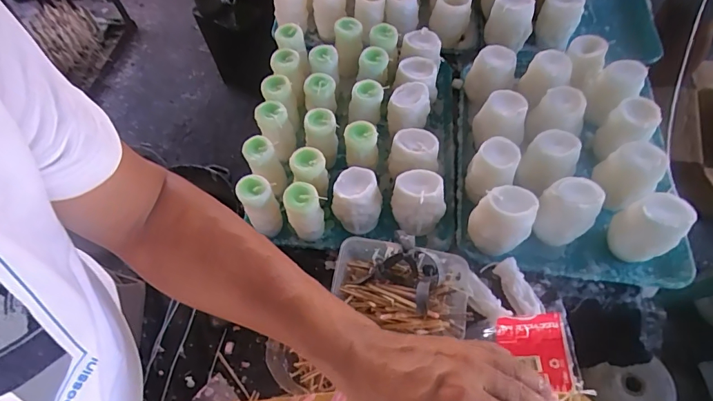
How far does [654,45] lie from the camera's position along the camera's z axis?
0.80 metres

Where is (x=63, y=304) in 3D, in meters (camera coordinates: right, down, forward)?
(-0.187, 0.066, 0.273)

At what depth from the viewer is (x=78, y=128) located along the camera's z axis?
0.899ft

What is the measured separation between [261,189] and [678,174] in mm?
1218

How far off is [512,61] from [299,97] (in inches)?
15.25

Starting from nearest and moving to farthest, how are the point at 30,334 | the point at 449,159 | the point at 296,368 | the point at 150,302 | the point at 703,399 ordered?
the point at 30,334
the point at 296,368
the point at 150,302
the point at 449,159
the point at 703,399

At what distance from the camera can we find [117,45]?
2.07m

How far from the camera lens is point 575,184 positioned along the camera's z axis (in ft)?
1.97

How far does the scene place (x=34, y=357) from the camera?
0.829ft

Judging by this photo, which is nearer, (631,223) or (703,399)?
(631,223)

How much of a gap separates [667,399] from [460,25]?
43.69 inches

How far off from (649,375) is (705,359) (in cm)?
21.2

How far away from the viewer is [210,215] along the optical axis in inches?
14.58

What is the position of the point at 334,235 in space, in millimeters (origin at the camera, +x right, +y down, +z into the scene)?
(-37, 59, 712)

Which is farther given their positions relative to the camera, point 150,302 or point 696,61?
point 696,61

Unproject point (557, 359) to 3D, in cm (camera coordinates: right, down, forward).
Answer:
(21.4, 17.0, 45.9)

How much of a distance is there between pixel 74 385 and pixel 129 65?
2098 mm

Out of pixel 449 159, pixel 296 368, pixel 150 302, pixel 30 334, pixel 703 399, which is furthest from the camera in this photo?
pixel 703 399

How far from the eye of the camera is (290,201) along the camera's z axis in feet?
2.08

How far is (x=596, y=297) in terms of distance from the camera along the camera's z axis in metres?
0.65

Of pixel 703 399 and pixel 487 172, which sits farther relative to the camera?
pixel 703 399

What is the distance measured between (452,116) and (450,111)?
2.1cm

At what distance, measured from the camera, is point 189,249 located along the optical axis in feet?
1.15
